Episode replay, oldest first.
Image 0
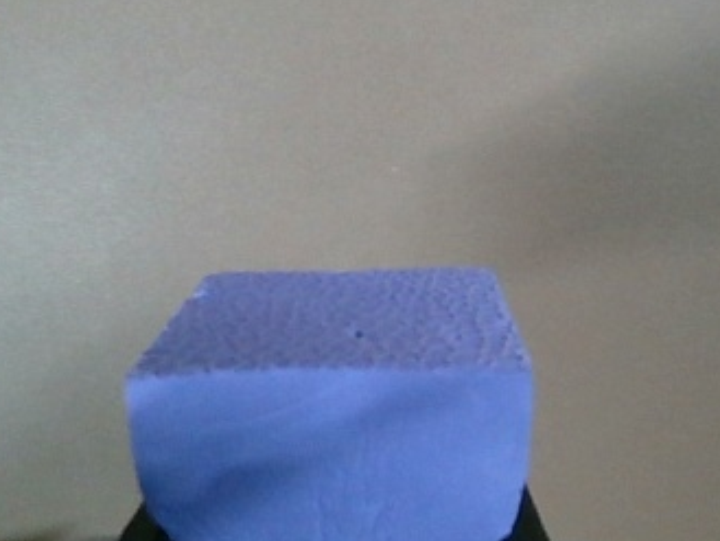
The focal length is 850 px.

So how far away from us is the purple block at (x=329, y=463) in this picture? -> 12.7 cm
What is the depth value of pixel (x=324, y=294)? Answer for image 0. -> 15.7 cm
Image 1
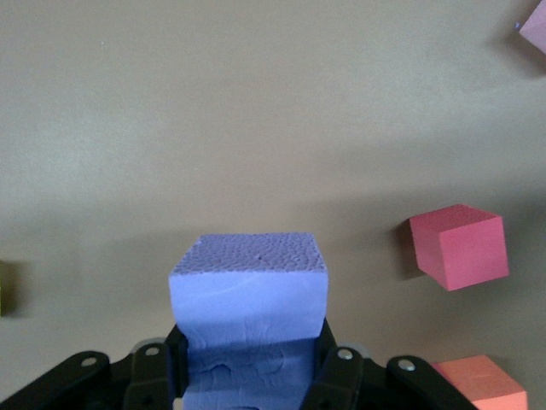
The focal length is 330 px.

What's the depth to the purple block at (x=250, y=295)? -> 12.6 cm
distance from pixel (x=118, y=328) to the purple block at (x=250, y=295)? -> 30.0 cm
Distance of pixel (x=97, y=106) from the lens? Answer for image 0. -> 31.8 cm
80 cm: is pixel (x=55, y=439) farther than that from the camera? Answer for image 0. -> no
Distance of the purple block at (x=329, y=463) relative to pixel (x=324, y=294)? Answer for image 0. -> 3.9 cm
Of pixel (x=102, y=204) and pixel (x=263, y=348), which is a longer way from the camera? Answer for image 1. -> pixel (x=102, y=204)
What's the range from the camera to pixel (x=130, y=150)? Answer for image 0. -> 32.1 cm
